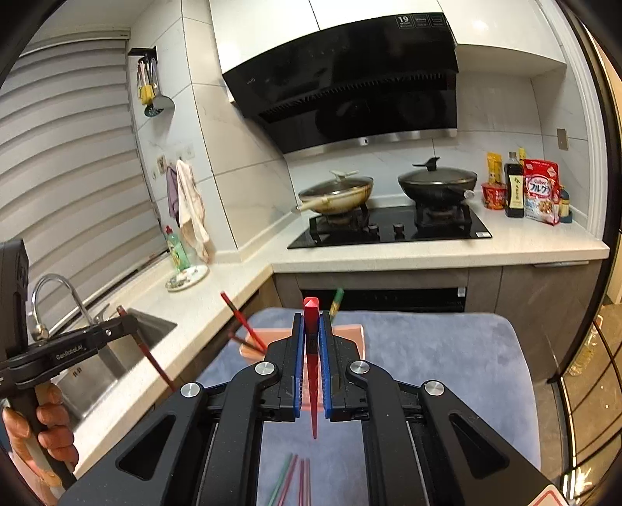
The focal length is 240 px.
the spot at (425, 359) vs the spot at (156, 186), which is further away The spot at (156, 186)
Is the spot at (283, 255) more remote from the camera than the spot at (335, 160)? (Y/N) N
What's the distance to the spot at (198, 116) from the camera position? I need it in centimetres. About 69.0 cm
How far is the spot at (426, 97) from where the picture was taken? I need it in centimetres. About 73.4 cm
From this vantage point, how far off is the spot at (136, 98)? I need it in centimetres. About 73.1 cm
